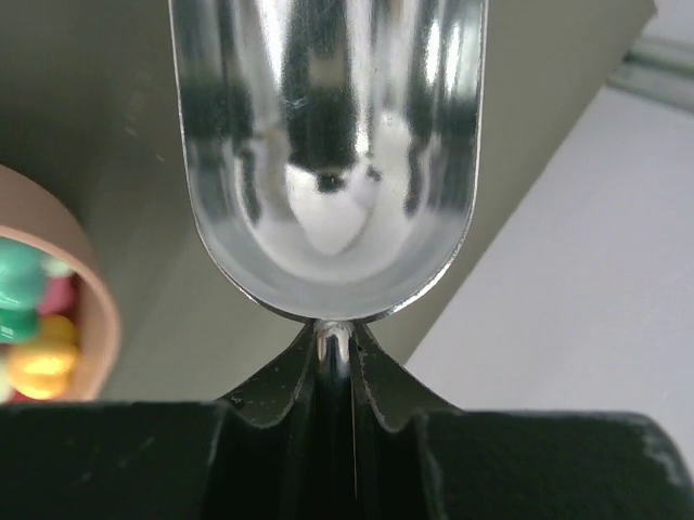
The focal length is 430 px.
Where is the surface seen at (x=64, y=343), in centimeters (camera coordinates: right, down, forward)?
(-8.1, 2.3, 12.0)

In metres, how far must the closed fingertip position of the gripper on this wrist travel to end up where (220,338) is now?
0.077

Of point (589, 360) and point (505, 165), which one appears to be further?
point (589, 360)

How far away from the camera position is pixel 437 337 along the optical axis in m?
0.380

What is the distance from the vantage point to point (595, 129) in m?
0.321

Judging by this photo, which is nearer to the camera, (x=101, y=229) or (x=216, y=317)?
(x=101, y=229)

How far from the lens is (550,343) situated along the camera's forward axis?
0.323m

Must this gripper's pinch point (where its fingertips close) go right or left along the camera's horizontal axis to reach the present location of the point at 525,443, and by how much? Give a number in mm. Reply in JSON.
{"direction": "right", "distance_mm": 17}

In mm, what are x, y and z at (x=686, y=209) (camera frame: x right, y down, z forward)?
(227, -36, 280)

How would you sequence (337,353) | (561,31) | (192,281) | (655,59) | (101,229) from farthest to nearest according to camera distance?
(655,59), (561,31), (192,281), (101,229), (337,353)

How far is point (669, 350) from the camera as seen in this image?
0.276 m

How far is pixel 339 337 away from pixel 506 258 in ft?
0.900

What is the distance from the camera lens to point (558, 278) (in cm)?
32.5

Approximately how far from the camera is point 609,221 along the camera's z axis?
0.308m

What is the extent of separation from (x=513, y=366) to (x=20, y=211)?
0.333 metres

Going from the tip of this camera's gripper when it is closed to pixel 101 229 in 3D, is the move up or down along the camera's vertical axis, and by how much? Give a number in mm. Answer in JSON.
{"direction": "up", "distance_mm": 31}

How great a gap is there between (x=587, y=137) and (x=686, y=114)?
60 mm

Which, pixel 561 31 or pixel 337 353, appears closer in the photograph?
pixel 337 353

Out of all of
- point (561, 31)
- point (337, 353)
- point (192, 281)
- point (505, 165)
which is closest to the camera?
point (337, 353)

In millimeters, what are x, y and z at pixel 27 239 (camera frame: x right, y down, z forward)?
(-67, -5, 88)

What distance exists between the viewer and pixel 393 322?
290mm

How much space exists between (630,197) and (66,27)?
1.106 ft

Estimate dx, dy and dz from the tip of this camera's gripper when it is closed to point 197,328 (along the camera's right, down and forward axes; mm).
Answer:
(-62, 9, 39)

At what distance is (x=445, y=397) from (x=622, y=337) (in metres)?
0.147

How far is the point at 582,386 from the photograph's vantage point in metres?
0.305

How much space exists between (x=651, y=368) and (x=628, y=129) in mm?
171

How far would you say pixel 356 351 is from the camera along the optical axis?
10.3cm
